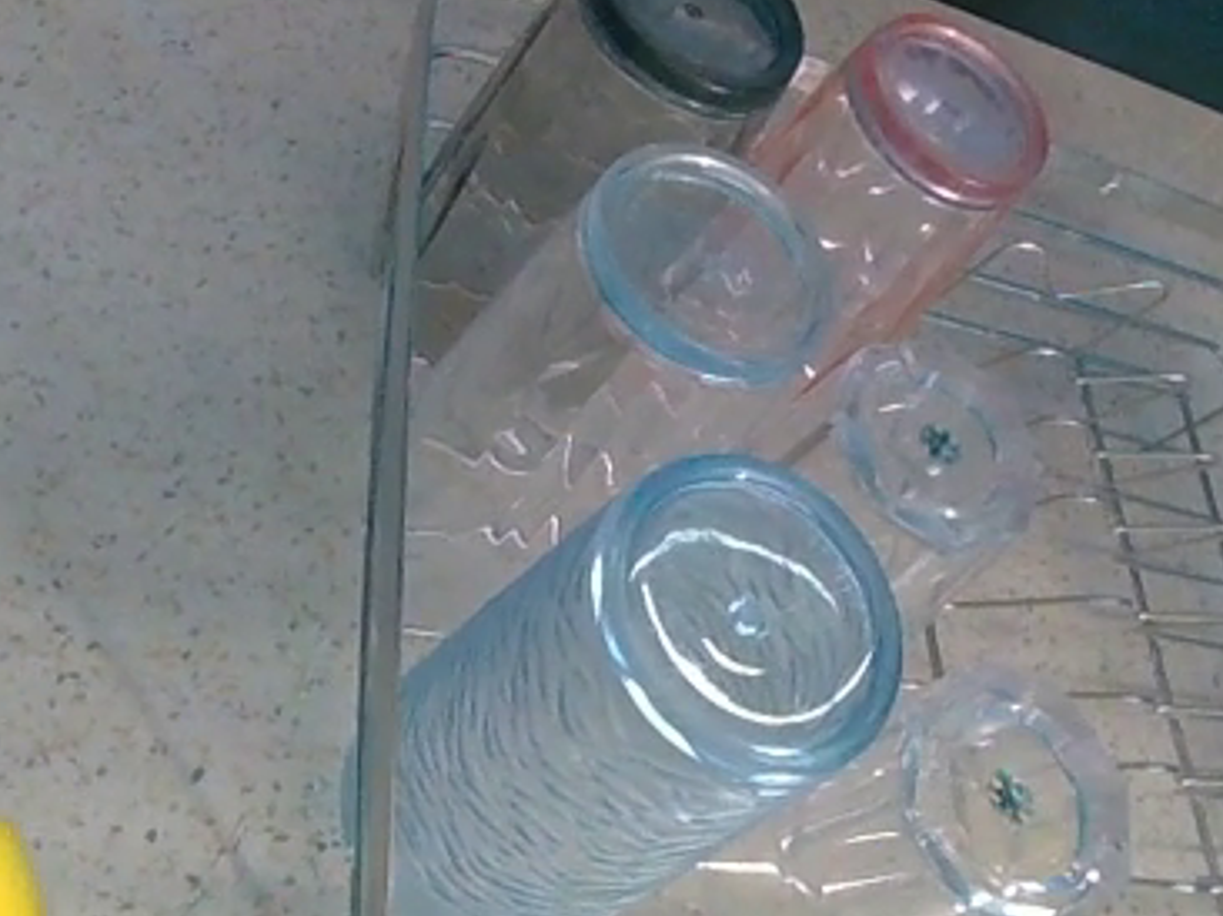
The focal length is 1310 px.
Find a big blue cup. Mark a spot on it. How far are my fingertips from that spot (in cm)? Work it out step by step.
Where the fingertips would meet: pixel (679, 897), depth ~ 9.3 cm
Big blue cup: pixel (663, 690), depth ~ 22.4 cm
Ahead = object depth - fingertip depth = 22.4 - 9.3 = 13.1 cm
Right of the fingertips ~ -0.1 cm
Down from the fingertips ~ 1.2 cm
Straight-line distance = sqrt(ahead**2 + right**2 + down**2) = sqrt(13.1**2 + (-0.1)**2 + 1.2**2) = 13.2 cm
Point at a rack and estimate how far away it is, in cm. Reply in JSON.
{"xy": [385, 623], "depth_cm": 27.8}
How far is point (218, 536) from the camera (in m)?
0.374
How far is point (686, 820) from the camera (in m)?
0.239
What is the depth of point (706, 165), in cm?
29.3
